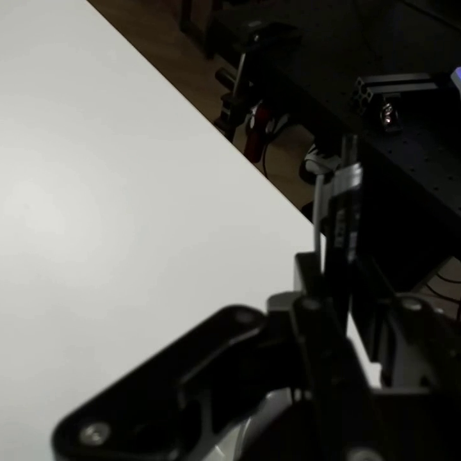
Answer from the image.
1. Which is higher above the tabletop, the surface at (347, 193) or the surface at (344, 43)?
The surface at (347, 193)
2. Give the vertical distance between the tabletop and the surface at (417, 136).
Roughly 0.046 meters
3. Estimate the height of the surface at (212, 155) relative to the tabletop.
Roughly 0.000 meters
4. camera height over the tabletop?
Roughly 0.333 meters
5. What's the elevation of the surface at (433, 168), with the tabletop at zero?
Roughly 0.046 meters
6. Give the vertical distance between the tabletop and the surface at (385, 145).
Roughly 0.046 meters
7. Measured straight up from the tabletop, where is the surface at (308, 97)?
Roughly 0.044 meters
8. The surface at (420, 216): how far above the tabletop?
Roughly 0.019 meters
